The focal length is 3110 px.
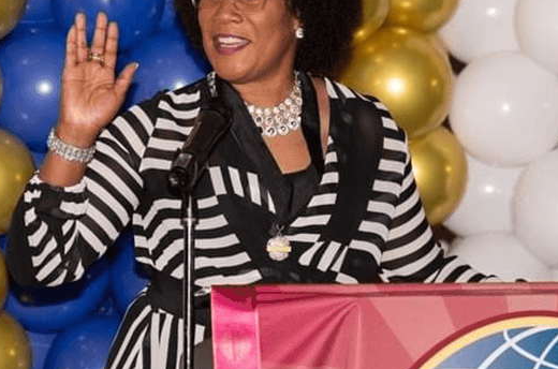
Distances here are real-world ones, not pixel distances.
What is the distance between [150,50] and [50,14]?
334mm

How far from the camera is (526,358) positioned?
4.52 meters

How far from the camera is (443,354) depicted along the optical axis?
14.6 feet

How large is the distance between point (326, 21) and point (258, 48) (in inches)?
21.3

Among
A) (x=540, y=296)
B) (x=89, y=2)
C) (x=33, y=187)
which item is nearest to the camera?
(x=540, y=296)

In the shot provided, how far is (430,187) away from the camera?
7.95m

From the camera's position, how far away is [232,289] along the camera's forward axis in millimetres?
4375

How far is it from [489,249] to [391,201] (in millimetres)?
2089

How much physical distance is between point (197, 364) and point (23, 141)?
113 inches

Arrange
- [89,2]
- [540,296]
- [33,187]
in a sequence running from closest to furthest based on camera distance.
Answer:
[540,296] → [33,187] → [89,2]

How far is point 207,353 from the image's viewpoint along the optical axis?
15.6 feet

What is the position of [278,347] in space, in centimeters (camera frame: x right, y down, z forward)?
(0, 23, 440)

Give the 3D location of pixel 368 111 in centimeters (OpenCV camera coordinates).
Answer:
(18, -15, 623)

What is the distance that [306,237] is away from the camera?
5806 millimetres

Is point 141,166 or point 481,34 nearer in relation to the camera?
point 141,166

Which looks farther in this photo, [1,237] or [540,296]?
[1,237]

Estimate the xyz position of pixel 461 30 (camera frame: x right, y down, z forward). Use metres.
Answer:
(0.49, -0.42, 8.39)

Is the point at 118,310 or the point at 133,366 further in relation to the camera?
the point at 118,310

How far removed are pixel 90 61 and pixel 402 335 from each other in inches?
54.8

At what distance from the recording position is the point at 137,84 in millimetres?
7501

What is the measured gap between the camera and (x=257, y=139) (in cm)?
593

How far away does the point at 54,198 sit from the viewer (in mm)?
5532

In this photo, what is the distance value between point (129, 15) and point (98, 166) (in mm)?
1774
